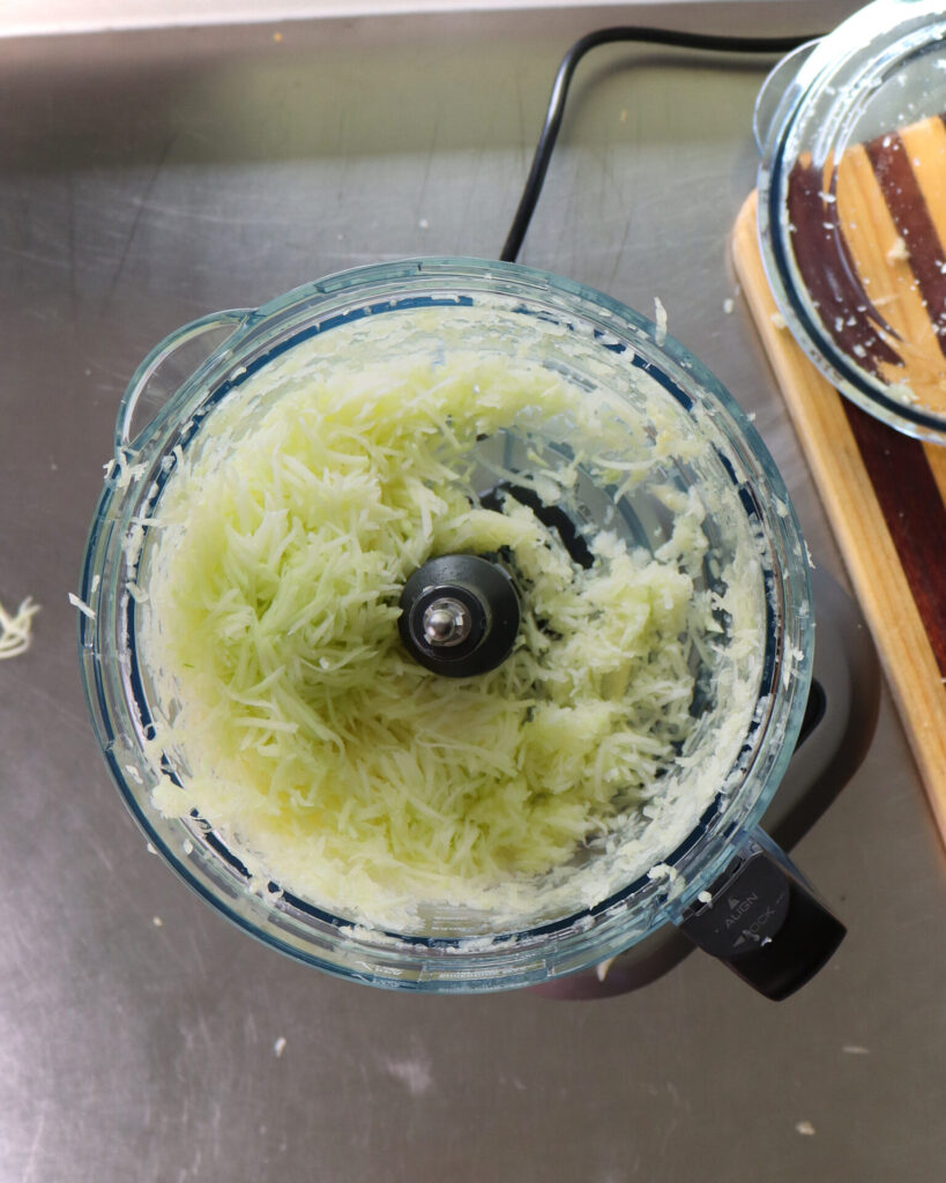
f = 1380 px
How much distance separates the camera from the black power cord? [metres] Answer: 0.445 meters
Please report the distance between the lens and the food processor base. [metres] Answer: 0.414 meters
